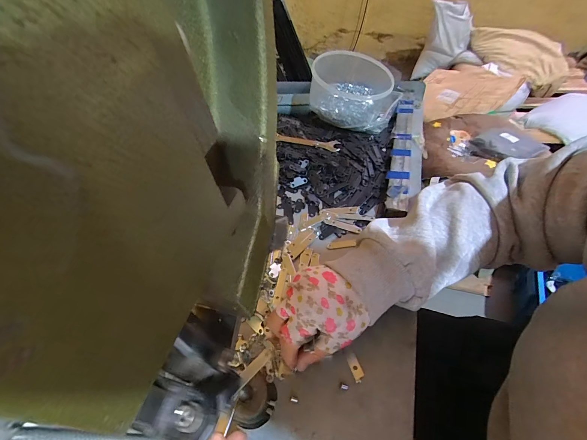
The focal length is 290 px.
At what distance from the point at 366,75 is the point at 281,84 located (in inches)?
7.40

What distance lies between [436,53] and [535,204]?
2.11 metres

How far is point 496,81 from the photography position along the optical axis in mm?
1671

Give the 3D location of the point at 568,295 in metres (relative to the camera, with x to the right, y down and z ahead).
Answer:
(0.235, 0.065, 0.246)

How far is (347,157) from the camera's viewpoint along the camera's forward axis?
0.50 metres

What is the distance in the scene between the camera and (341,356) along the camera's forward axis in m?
0.30

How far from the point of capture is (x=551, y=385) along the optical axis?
0.23 meters

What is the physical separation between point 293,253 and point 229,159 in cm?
25.3

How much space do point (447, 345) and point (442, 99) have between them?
1730mm

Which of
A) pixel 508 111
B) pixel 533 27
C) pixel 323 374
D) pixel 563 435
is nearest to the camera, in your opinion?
pixel 563 435

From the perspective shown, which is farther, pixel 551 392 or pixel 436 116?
pixel 436 116

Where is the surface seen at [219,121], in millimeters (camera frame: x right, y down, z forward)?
(-37, -50, 146)

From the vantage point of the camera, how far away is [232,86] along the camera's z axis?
5.52 inches

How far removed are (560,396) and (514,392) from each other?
2.48 inches

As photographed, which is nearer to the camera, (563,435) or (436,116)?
(563,435)

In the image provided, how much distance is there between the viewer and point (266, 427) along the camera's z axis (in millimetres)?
272

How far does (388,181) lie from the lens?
0.44 meters

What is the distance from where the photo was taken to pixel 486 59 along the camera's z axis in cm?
174.8

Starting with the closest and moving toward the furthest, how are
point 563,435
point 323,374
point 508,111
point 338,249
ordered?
1. point 563,435
2. point 323,374
3. point 338,249
4. point 508,111

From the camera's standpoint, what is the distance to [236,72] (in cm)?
13.8

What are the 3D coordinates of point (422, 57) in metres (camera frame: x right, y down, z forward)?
(0.914, -1.153, 2.054)

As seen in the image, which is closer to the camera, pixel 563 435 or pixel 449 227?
pixel 563 435

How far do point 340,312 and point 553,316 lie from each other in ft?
0.62
